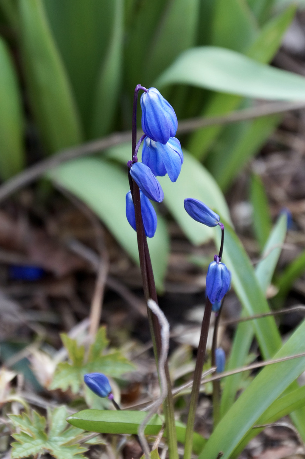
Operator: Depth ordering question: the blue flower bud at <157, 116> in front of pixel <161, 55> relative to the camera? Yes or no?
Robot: yes
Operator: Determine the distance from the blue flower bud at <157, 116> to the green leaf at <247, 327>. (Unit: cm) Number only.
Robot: 9.7
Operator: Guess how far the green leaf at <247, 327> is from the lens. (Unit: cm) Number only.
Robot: 22.5
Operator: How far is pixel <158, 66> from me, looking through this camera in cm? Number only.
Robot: 31.3
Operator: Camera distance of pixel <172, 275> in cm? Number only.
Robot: 32.6
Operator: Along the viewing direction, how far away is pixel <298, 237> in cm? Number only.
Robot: 33.5
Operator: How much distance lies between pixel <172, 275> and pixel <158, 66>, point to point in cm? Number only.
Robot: 10.2
